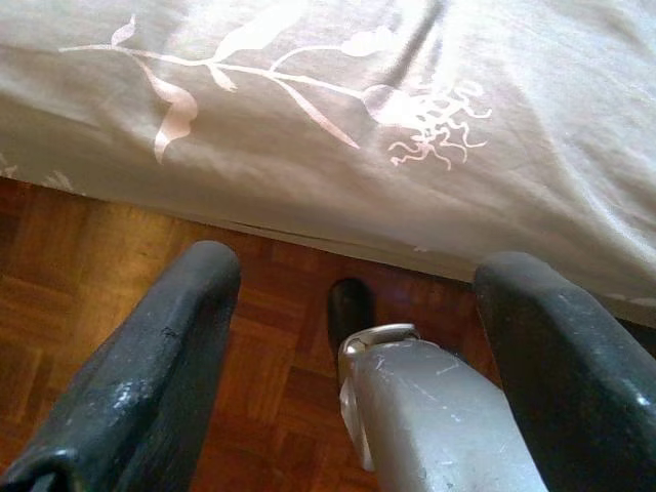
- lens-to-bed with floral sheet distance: 23.2 centimetres
